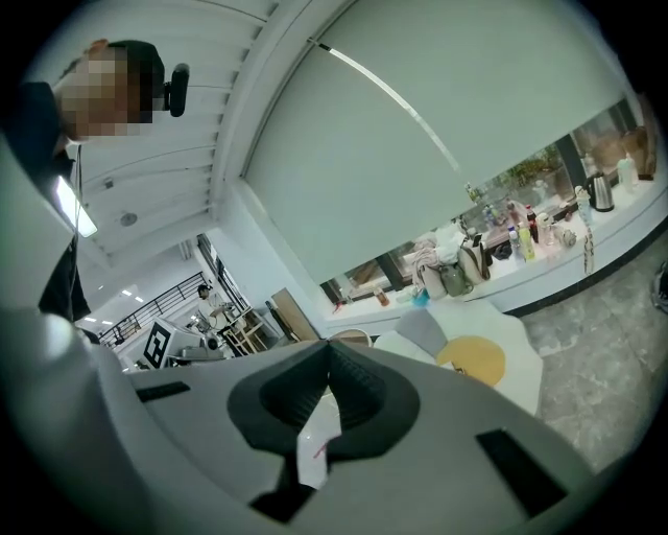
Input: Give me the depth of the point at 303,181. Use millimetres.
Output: Around 1383 mm.
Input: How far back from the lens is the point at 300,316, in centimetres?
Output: Around 219.0 cm.
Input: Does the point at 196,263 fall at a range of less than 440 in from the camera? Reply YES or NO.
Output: YES.
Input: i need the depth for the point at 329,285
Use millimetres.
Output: Around 2053 mm.
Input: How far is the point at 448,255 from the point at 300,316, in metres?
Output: Around 1.964 m.
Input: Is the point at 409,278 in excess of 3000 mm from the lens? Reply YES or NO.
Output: NO.
